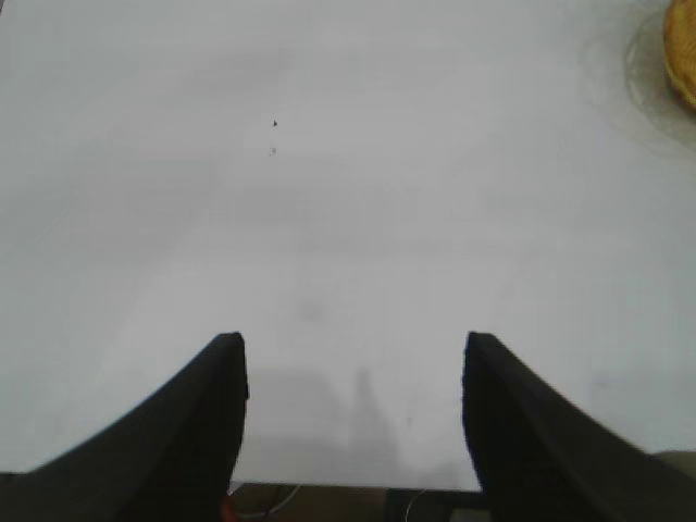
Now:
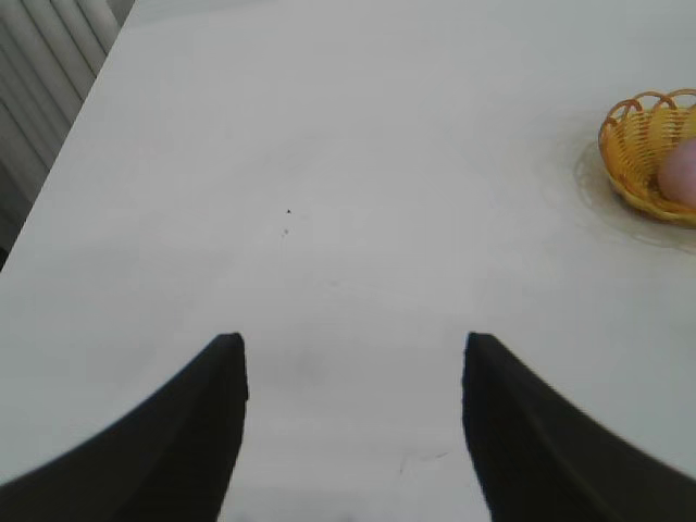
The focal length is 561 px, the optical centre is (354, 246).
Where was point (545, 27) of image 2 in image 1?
out of view
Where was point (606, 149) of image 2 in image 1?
[671, 37]
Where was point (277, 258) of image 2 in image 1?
[267, 177]
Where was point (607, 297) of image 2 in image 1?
[644, 225]
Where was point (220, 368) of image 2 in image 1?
on the gripper
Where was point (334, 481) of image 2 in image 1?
[335, 432]
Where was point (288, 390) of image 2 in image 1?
[285, 336]
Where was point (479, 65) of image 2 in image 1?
out of view
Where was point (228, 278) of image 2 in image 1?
[212, 204]
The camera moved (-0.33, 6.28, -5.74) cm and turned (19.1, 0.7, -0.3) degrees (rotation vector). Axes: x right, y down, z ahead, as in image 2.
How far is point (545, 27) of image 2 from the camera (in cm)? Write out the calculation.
In image 1: out of view, so can't triangulate
Depth ≈ 54.2 cm
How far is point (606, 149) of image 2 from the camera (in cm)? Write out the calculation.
In image 1: (671, 37)
Lens distortion: small
Without the rotation = (671, 37) rotated by (-19.1, -0.7, 0.3) degrees = (643, 235)
Shift in y = 235 - 149 = 86 px
Pixels from centre = 235 - 246 = -11 px
Depth = (focal length * move down - pixels from centre * move ahead) / shift = (561 * 6.28 - (-11) * (-5.74)) / 86 = (3523.08 - 63.14) / 86 = 3459.94 / 86 = 40.2 cm
